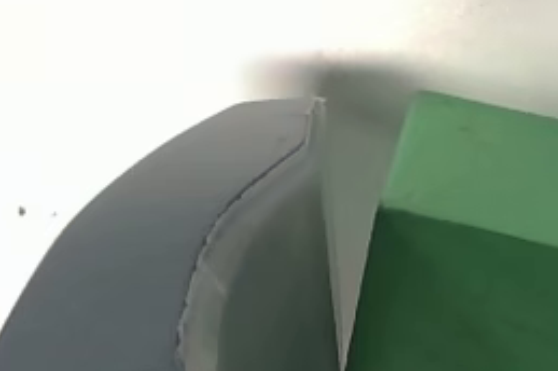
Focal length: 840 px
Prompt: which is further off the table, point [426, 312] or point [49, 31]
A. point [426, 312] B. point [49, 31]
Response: A.

